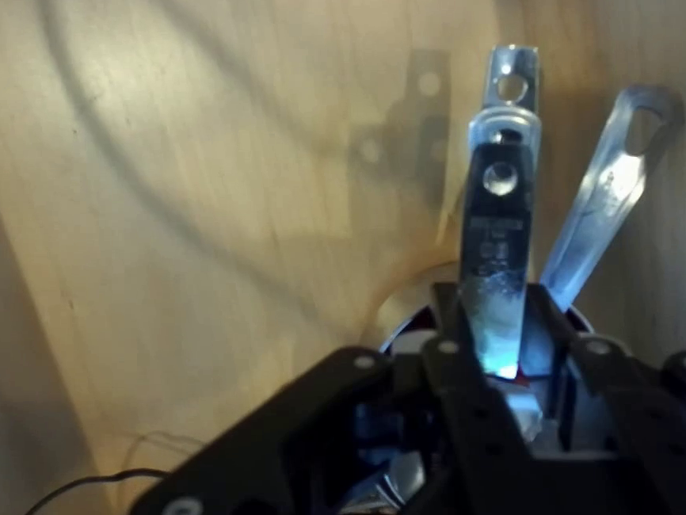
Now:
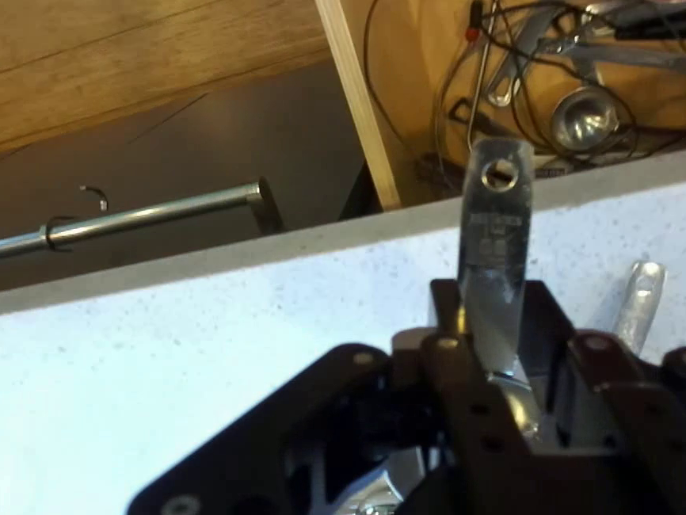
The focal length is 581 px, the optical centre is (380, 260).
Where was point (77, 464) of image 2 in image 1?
out of view
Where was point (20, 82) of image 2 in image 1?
out of view
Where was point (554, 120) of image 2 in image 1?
out of view
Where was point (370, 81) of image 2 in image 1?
out of view
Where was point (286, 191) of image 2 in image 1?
out of view
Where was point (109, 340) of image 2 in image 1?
out of view
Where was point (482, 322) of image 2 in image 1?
moved
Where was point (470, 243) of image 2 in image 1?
moved
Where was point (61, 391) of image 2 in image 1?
out of view
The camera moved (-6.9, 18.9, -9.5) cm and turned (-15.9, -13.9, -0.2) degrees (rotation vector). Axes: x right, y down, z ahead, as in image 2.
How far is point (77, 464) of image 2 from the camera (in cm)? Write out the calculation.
Same point in image 1: out of view, so can't triangulate
Estimated depth ≈ 40.5 cm
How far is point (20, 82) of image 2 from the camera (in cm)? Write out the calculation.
Same point in image 1: out of view, so can't triangulate
Estimated depth ≈ 129.0 cm
